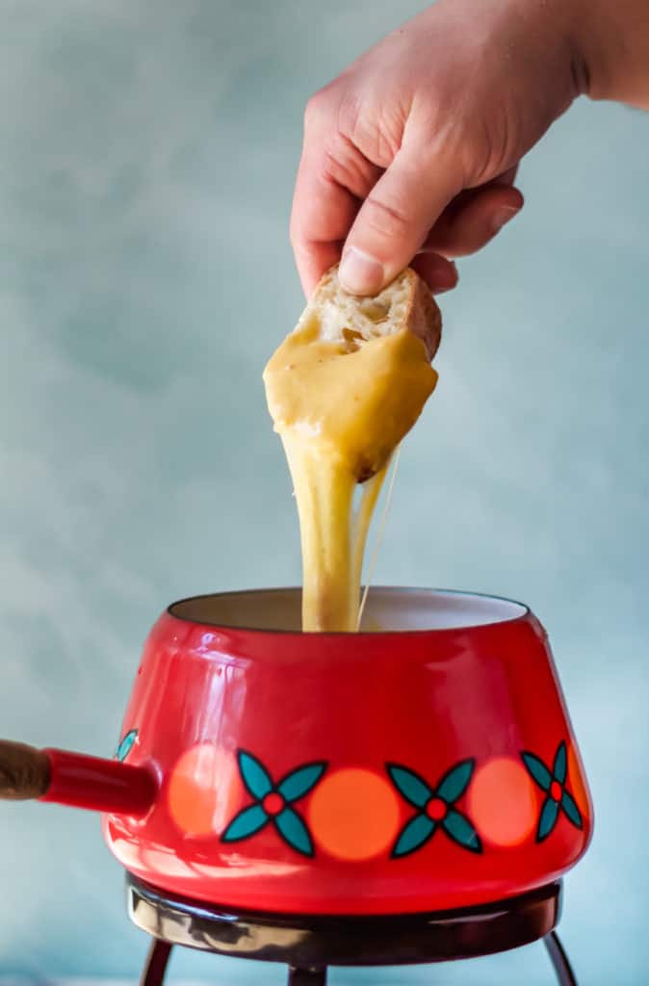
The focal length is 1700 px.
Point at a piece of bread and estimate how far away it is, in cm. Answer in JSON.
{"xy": [375, 312], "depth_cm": 70.3}
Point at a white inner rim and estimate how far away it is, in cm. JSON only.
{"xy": [374, 613], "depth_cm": 71.6}
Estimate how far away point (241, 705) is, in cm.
58.6
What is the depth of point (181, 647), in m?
0.610
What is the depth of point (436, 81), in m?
0.705
